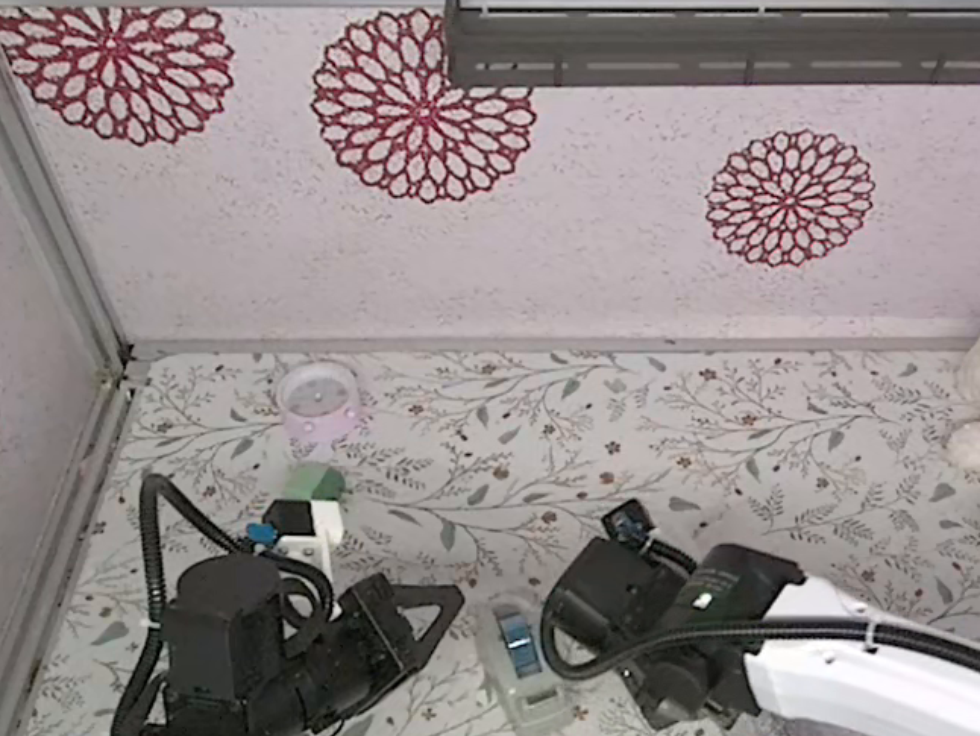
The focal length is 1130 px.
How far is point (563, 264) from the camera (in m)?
1.20
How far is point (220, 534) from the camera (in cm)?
73.8
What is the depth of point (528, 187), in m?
1.13
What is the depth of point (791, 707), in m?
0.58
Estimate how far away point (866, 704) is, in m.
0.55
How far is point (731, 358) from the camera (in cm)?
123.4
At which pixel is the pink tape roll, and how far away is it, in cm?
(325, 410), 115.1 cm
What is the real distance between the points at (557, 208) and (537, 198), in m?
0.02
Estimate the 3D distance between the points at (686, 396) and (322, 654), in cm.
59.1
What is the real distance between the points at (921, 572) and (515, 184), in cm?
54.7
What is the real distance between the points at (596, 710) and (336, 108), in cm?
60.2
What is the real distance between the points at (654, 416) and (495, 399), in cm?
17.0
